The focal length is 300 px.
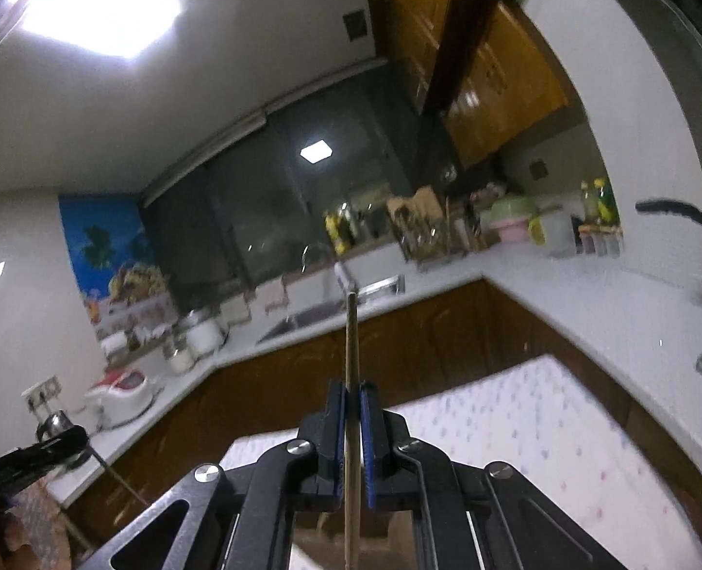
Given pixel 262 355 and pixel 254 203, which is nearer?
pixel 262 355

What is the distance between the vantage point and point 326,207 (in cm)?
195.8

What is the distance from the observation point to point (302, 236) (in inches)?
79.27

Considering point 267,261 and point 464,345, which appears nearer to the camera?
point 464,345

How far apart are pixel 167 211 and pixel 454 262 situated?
88.65 inches

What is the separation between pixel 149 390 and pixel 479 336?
154.0cm

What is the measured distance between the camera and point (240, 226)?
6.869ft

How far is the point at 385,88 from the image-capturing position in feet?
5.731

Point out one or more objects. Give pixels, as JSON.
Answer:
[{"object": "wooden chopstick", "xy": [351, 337]}]

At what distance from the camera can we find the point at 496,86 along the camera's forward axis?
80.3cm

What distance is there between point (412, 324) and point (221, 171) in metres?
1.815

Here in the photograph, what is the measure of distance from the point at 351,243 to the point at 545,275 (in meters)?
1.233

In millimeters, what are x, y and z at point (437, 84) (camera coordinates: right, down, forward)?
(417, -989, 1174)

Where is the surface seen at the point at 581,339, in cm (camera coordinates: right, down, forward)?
(42.9, 9.0, 42.8)

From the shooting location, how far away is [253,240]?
208.9cm

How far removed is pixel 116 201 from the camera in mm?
1821

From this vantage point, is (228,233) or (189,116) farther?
(228,233)

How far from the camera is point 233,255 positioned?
7.013 feet
